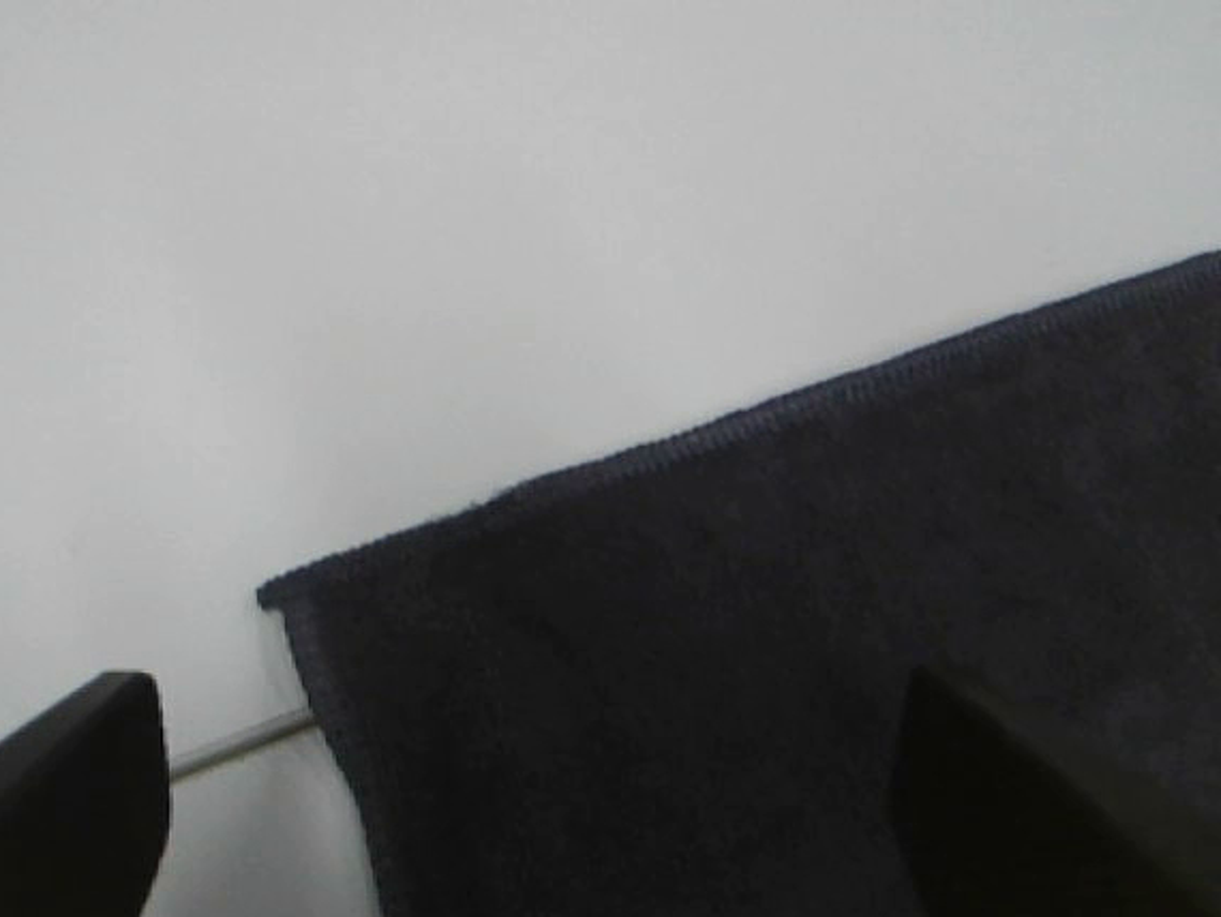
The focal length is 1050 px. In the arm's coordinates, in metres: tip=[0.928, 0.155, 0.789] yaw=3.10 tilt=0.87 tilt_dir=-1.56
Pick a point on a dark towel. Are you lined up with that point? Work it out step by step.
Dark towel: at (609, 690)
Going straight down, the gripper lands at: (546, 847)
Offset right in the image: about 0.012 m
Offset up in the image: about 0.027 m
Image right, in the arm's axes = (cos(yaw), sin(yaw)) = (cos(3.10), sin(3.10)) = (-0.999, 0.042)
Image up, in the arm's axes = (-sin(yaw), cos(yaw)) = (-0.042, -0.999)
Move = offset right * image right + offset up * image up = 0.012 * (-0.999, 0.042) + 0.027 * (-0.042, -0.999) = (-0.013, -0.026) m
Goal = tip + move = (0.928, 0.155) + (-0.013, -0.026) = (0.915, 0.129) m
Distance to move = sqrt((-0.013)^2 + (-0.026)^2) = 0.029 m
Lined up (within 0.02 m)? 0.029 >= 0.02, so no
